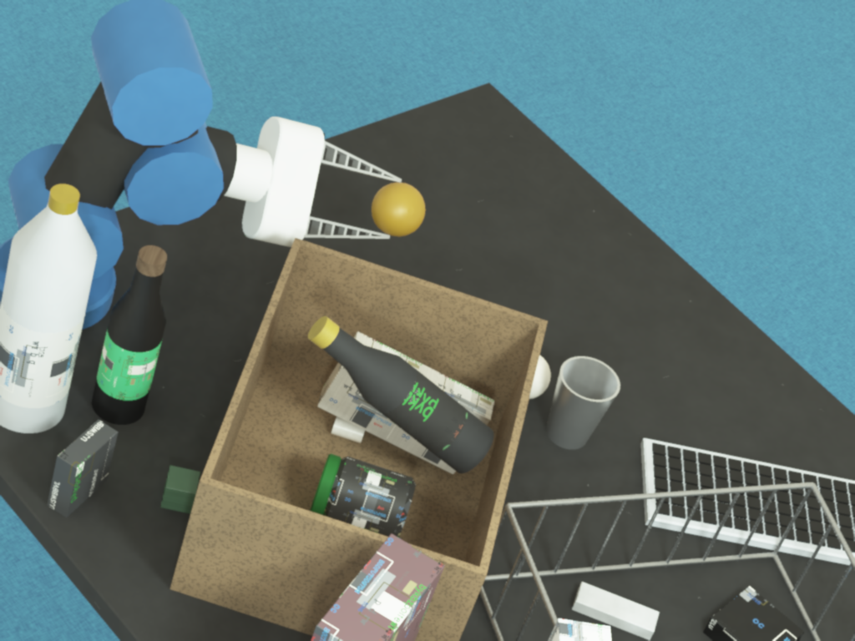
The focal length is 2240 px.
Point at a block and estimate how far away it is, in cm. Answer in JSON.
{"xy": [615, 611], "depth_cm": 244.7}
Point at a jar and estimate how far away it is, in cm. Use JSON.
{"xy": [363, 495], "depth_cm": 240.1}
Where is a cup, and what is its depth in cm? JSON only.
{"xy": [580, 401], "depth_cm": 256.8}
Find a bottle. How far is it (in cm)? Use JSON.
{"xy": [43, 313], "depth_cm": 231.7}
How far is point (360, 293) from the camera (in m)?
2.54
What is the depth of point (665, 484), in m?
2.61
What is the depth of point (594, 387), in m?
2.63
